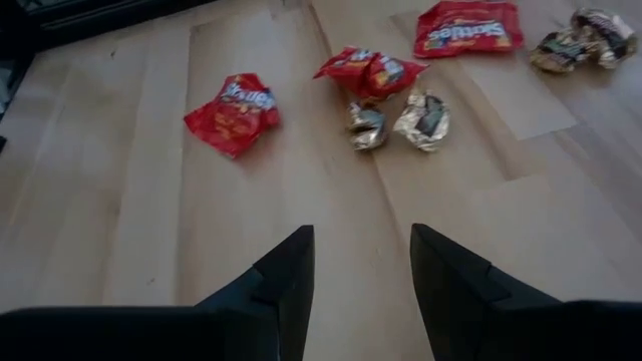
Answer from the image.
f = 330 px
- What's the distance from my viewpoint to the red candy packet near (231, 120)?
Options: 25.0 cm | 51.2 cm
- 25.0 cm
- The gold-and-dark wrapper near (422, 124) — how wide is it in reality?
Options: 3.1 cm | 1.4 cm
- 3.1 cm
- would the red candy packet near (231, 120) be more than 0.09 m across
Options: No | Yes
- No
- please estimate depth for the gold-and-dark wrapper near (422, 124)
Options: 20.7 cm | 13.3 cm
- 20.7 cm
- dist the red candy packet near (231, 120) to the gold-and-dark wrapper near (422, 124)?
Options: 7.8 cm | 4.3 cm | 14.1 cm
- 14.1 cm
